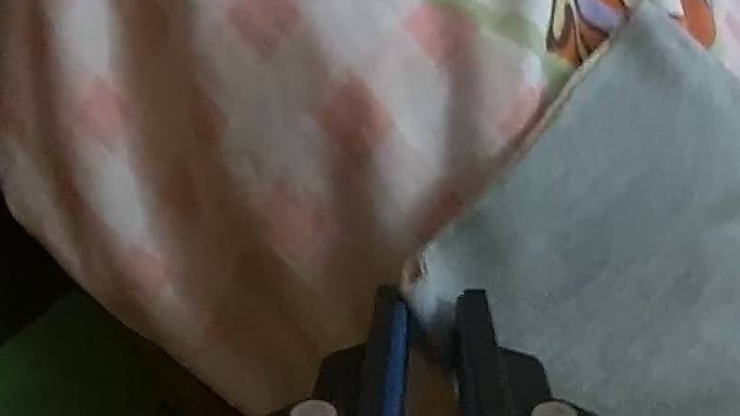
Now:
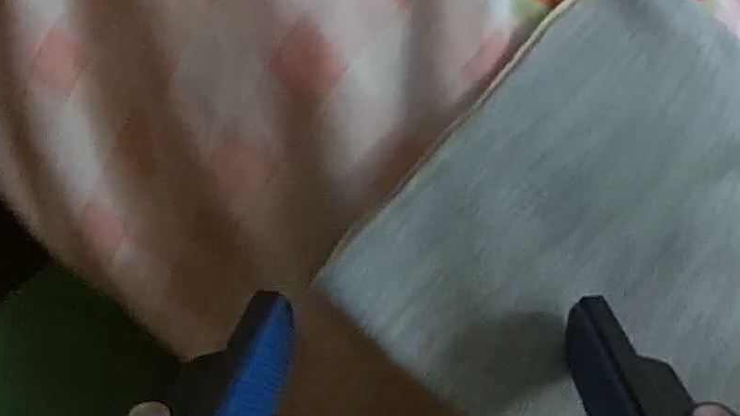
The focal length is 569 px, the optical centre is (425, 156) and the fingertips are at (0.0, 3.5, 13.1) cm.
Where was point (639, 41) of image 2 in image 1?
[656, 95]
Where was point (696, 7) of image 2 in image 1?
[706, 58]
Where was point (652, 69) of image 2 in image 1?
[668, 120]
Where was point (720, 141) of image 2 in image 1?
[729, 185]
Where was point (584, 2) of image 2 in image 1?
[606, 60]
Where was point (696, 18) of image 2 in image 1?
[707, 69]
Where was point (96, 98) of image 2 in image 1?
[140, 147]
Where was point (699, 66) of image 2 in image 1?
[711, 115]
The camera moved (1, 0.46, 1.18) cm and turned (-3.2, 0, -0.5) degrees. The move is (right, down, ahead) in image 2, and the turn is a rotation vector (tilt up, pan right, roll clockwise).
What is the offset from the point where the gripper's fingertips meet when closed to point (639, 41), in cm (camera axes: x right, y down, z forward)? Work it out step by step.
Same point in image 1: (656, 95)
Lens distortion: too large to triangulate
Depth by eye ≈ 14.1 cm
Right of the camera ≈ 5.7 cm
Down from the camera ≈ -3.1 cm
Offset = (right, down, depth) - fingertips = (5.7, -3.1, 14.1) - (0.0, 3.5, 13.1) = (5.7, -6.6, 1.0) cm
Would the fingertips close on that exact spot? no
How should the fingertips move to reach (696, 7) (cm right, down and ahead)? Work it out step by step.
Same point in image 1: (706, 58)
Lens distortion: too large to triangulate
Depth by eye ≈ 15.3 cm
Right of the camera ≈ 8.2 cm
Down from the camera ≈ -4.5 cm
Offset = (right, down, depth) - fingertips = (8.2, -4.5, 15.3) - (0.0, 3.5, 13.1) = (8.2, -8.0, 2.2) cm
Would the fingertips close on that exact spot? no
